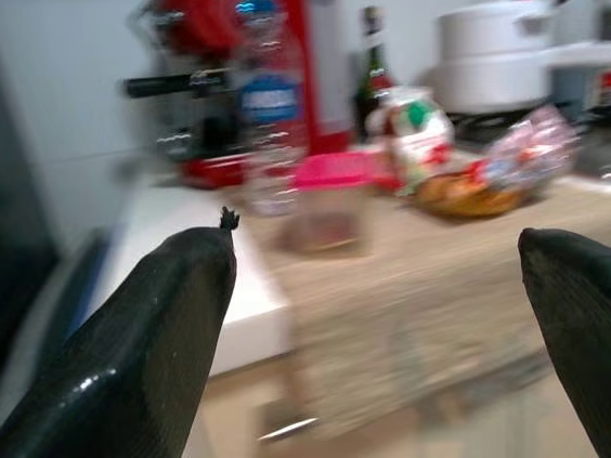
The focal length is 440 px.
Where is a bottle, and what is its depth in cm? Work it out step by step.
Pixel: (268, 60)
Edge pixels: (241, 104), (300, 99)
Size in the image = √((300 - 241)² + (104 - 99)²) = 59 px
Physical size ≈ 5.9 cm
Distance from the camera = focal length · physical size / size in the image = 440 · 5.9 / 59 = 44.0 cm
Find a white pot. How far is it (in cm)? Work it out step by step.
Pixel: (506, 25)
Edge pixels: (440, 34), (549, 21)
Size in the image = √((549 - 440)² + (34 - 21)²) = 110 px
Physical size ≈ 17.5 cm
Distance from the camera = focal length · physical size / size in the image = 440 · 17.5 / 110 = 70.0 cm
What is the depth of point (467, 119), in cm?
77.5
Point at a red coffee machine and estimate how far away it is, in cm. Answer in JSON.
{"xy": [191, 27], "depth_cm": 54.6}
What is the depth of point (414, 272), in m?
0.33
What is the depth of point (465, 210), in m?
0.38
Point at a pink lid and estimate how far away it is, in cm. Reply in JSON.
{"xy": [333, 170], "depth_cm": 35.5}
